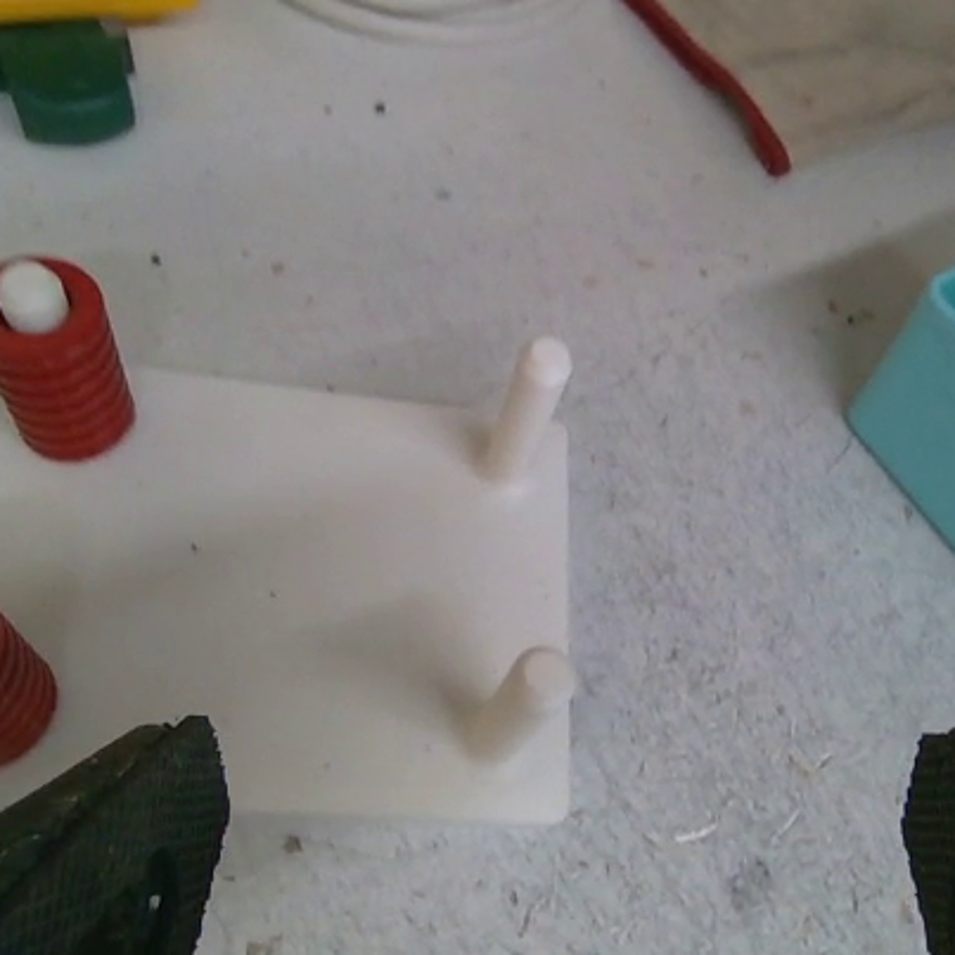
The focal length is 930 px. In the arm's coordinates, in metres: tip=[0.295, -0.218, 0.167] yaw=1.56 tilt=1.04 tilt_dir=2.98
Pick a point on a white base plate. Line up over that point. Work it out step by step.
White base plate: at (295, 565)
Where the gripper would land: (426, 936)
Offset right in the picture ≈ -0.044 m
Offset up in the picture ≈ 0.088 m
Picture right, in the arm's axes = (cos(yaw), sin(yaw)) = (cos(1.56), sin(1.56)) = (0.011, 1.000)
Picture up, in the arm's axes = (-sin(yaw), cos(yaw)) = (-1.000, 0.011)
Move = offset right · picture right + offset up · picture up = -0.044 · (0.011, 1.000) + 0.088 · (-1.000, 0.011) = (-0.088, -0.043) m
New position = tip + move = (0.295, -0.218) + (-0.088, -0.043) = (0.207, -0.261) m
Length of the move = √((-0.088)² + (-0.043)²) = 0.098 m
Lined up before the move (within 0.02 m)? 0.098 ≥ 0.02, so no
